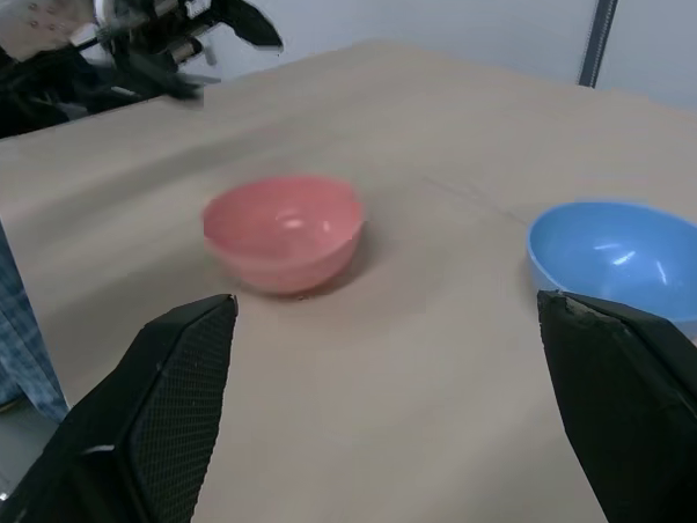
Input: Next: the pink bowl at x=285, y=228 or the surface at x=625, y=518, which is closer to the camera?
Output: The surface at x=625, y=518 sits closer.
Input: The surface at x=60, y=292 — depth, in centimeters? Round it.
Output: The camera is 38 cm from the surface at x=60, y=292.
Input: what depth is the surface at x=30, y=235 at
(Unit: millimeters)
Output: 450 mm, roughly.
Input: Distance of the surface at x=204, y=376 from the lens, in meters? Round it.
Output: It's about 0.08 m away.
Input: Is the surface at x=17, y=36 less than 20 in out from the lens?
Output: yes
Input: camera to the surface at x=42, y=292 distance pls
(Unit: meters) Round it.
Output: Somewhere near 0.38 m.
